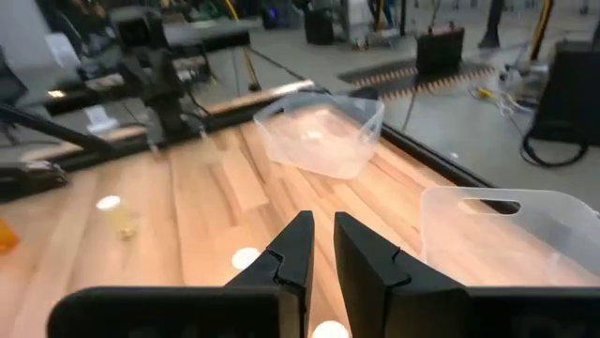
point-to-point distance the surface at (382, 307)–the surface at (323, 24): 543.3 cm
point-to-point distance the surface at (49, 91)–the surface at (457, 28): 354.3 cm
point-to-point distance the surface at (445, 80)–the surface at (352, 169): 301.5 cm
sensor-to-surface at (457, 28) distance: 316.4 cm
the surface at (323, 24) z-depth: 492.7 cm
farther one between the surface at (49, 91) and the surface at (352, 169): The surface at (49, 91)
